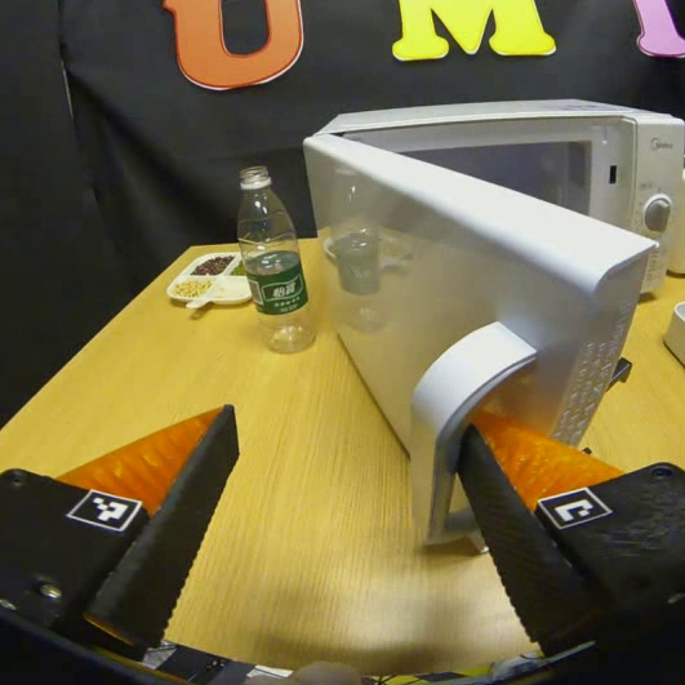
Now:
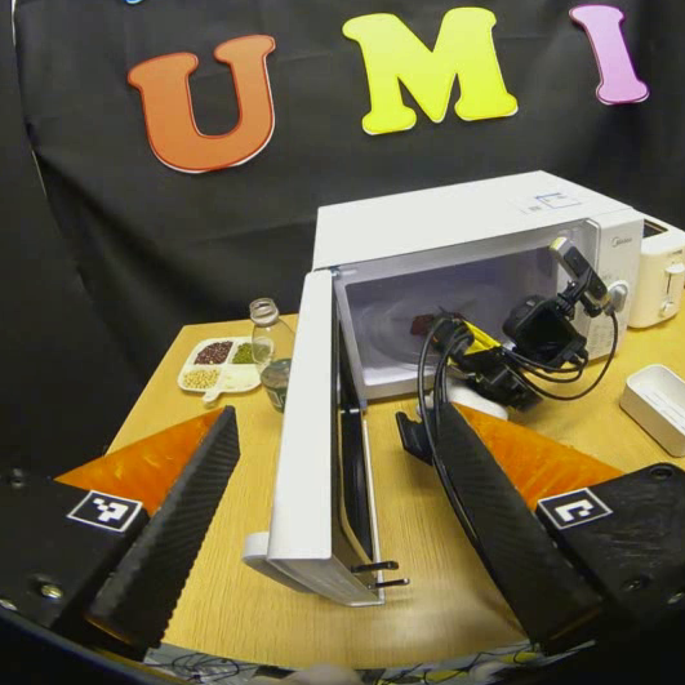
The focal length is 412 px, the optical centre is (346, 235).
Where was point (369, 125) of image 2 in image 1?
[399, 51]
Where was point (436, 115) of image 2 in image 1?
[470, 47]
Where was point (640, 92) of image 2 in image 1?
[682, 48]
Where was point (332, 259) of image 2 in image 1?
[339, 129]
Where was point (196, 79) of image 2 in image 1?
[229, 3]
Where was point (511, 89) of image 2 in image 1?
[548, 29]
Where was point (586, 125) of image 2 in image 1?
[627, 75]
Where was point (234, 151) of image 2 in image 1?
[260, 69]
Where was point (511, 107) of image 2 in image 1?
[548, 47]
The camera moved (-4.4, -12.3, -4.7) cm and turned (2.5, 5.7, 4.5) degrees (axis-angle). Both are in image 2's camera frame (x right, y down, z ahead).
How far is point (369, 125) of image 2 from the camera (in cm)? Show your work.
Same point in image 1: (399, 51)
Lens distortion: too large to triangulate
Depth ≈ 79.3 cm
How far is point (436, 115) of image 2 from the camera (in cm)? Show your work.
Same point in image 1: (470, 47)
Lens distortion: too large to triangulate
Depth ≈ 80.1 cm
